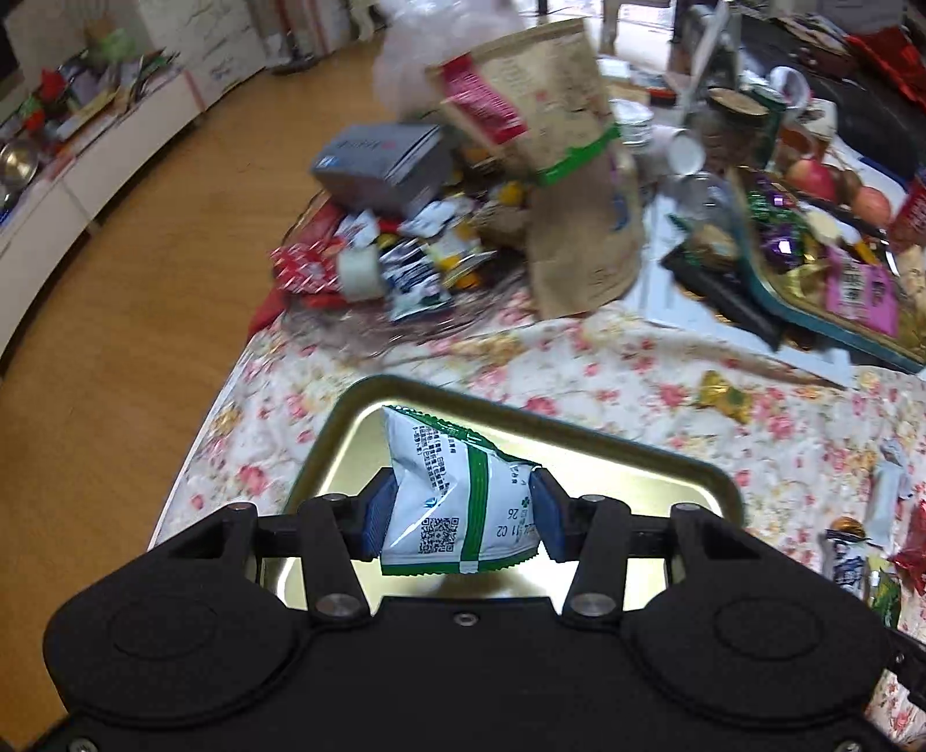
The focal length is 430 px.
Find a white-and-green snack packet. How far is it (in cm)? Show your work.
Location: (461, 512)
Endpoints: (398, 490), (529, 493)
Apparent size = √((529 − 398)² + (493 − 490)²) = 131 px
True size ≈ 4.1 cm
Distance = focal length × true size ÷ apparent size = 430 × 4.1 ÷ 131 = 13.5 cm
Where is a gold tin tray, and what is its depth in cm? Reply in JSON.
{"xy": [586, 460], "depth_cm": 29.6}
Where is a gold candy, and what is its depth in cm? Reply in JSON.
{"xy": [715, 393], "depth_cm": 30.7}
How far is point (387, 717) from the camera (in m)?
0.039
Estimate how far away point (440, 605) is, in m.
0.060
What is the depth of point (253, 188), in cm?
104.1
